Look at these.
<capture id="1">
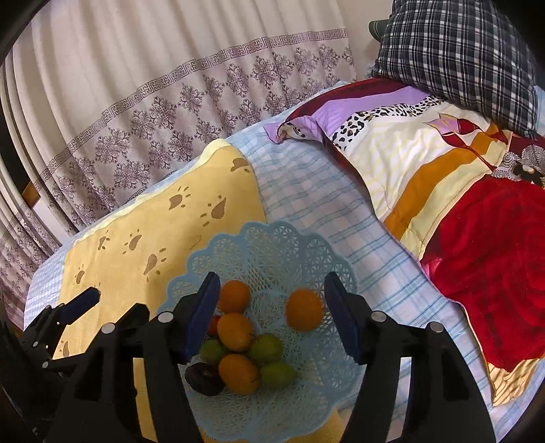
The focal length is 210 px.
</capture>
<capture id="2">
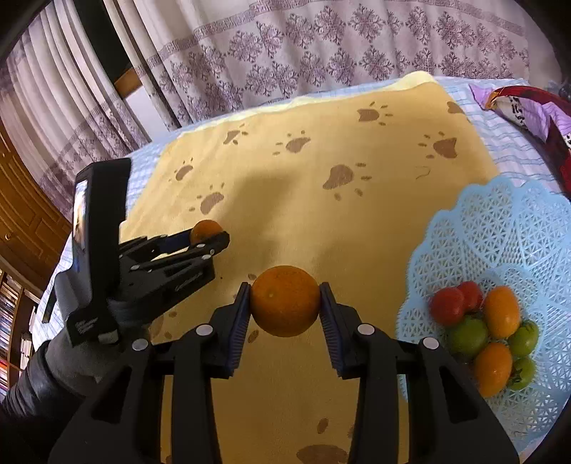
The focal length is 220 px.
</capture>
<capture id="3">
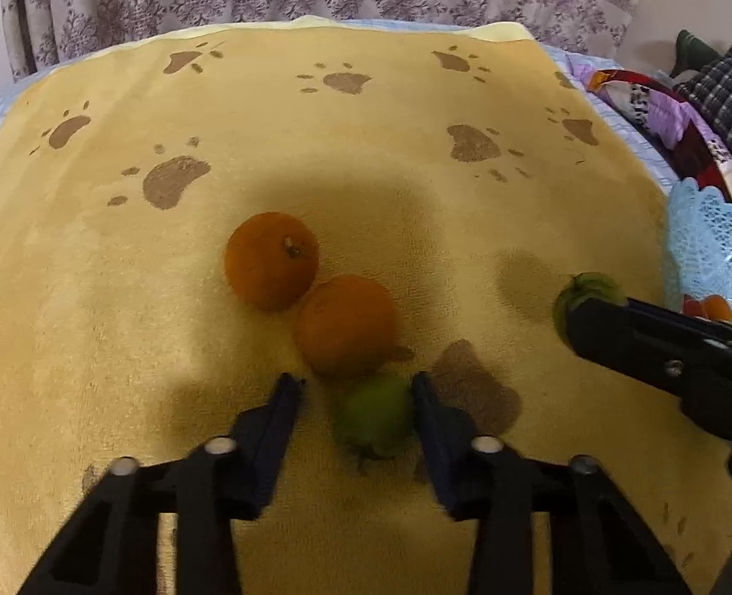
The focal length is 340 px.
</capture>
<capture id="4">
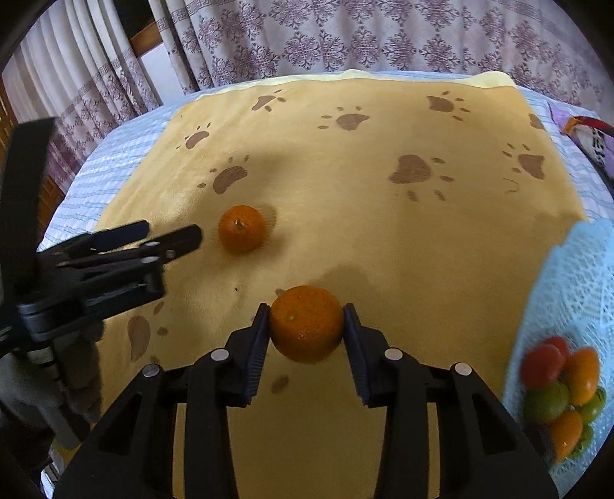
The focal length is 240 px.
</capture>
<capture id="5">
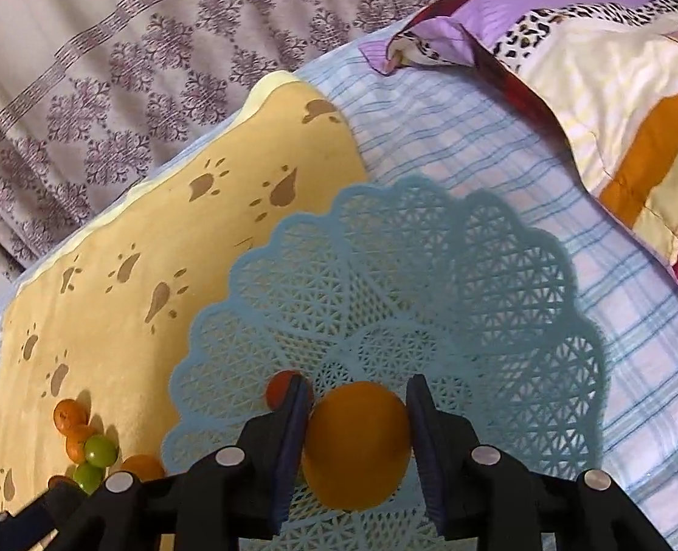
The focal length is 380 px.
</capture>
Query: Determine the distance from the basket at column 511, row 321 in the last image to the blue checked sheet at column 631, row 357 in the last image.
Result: around 7.1cm
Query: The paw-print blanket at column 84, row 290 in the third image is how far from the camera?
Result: around 11.3cm
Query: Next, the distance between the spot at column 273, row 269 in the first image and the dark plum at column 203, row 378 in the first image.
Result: around 13.6cm
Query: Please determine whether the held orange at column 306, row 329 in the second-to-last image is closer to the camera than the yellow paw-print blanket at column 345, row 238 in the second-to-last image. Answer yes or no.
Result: yes
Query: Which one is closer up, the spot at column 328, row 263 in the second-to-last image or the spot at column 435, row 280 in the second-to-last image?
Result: the spot at column 435, row 280 in the second-to-last image
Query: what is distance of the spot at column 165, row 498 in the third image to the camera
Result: around 5.9cm
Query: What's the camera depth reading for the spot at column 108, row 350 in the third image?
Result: around 10.5cm
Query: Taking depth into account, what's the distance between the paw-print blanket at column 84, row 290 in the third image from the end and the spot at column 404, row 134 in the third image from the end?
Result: around 20.3cm
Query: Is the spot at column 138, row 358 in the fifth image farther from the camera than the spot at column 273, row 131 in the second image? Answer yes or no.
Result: no
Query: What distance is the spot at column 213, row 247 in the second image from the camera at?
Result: around 19.7cm
